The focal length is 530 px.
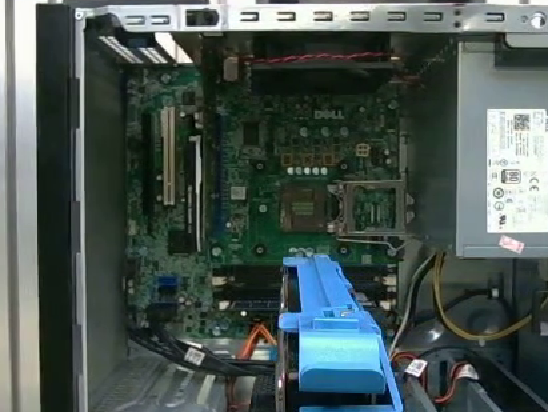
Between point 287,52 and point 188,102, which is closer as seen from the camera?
point 287,52

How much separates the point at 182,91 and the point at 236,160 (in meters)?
0.079

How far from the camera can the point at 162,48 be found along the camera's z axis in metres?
0.415

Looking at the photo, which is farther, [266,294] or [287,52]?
[266,294]

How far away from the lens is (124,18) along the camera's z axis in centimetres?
31.6

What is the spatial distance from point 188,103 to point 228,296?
0.174m

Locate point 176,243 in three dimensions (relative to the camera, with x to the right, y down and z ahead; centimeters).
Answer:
(-8.7, 3.3, 47.7)

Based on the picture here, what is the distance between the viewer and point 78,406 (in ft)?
1.089

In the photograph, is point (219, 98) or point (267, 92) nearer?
point (267, 92)

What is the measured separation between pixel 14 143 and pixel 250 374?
0.307 meters

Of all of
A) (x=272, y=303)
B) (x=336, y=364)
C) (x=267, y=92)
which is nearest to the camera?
(x=336, y=364)

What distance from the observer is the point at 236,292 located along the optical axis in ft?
1.534

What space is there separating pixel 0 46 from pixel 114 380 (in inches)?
12.82

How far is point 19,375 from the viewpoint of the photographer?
0.510 meters

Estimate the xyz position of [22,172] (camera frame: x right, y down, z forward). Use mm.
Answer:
(-237, -31, 502)

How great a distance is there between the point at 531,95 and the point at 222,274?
0.919 ft

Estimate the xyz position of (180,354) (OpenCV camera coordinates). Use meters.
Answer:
(-0.072, 0.115, 0.416)

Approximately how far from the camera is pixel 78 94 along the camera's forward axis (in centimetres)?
32.4

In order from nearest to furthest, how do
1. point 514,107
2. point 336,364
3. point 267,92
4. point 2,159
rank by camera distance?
point 336,364
point 514,107
point 267,92
point 2,159

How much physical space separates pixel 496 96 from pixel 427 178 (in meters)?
0.092

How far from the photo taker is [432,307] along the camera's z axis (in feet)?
1.579

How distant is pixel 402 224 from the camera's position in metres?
0.447

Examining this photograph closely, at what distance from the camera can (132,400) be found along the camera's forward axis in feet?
1.257
